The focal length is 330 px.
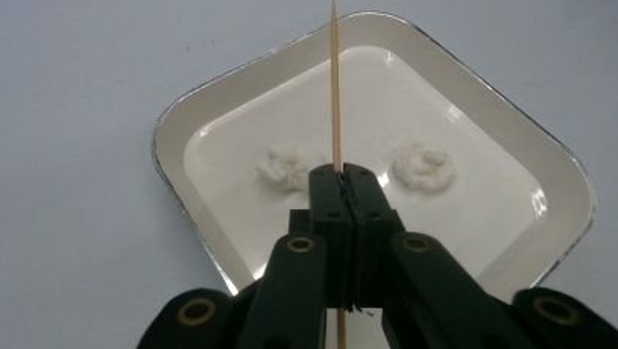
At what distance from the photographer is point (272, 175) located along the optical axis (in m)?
0.14

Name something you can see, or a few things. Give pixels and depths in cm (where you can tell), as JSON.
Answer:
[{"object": "skewer", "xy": [334, 88]}, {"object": "tray", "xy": [172, 128], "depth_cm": 14.6}]

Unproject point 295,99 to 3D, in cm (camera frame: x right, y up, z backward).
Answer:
(-0.7, 3.9, -17.2)

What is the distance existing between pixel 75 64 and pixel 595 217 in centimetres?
27.6

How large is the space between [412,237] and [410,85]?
0.13 metres

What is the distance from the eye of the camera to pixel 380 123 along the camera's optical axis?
6.64 inches

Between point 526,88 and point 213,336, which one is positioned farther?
point 526,88

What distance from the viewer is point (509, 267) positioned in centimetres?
13.8

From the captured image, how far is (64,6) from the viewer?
197mm

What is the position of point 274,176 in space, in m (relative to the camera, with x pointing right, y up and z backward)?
(-0.015, -0.001, -0.138)

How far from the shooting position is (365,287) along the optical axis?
0.259 ft

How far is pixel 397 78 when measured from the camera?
18.3cm

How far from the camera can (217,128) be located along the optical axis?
16.2cm

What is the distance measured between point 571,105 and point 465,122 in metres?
0.07

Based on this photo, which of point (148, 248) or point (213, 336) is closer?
point (213, 336)

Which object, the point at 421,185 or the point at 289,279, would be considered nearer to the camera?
the point at 289,279

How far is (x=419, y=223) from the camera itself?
0.15m

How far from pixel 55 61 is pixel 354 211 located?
0.19m
